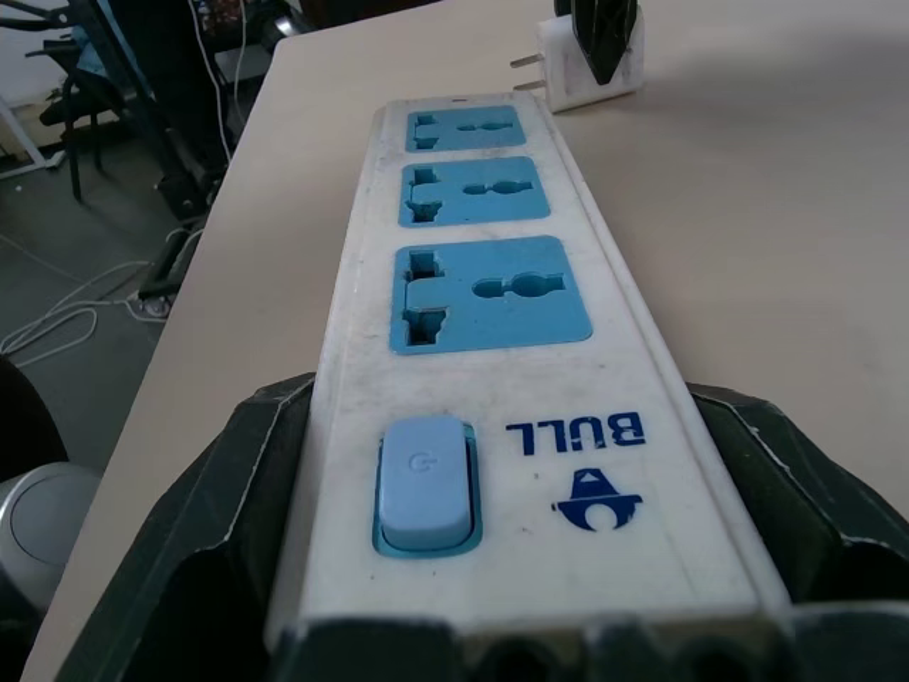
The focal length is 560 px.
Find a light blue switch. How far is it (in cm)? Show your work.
Pixel: (423, 469)
Endpoints: (419, 418), (427, 550)
Span in pixels = √((427 − 419)² + (550 − 418)²) = 132 px
Real span ≈ 1.6 cm
Distance from the camera = focal length × real span / span in pixels = 560 × 1.6 / 132 = 6.8 cm
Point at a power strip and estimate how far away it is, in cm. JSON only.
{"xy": [513, 465], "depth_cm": 6.9}
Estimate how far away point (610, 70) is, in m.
0.248
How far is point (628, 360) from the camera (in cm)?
8.1
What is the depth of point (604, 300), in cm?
9.3
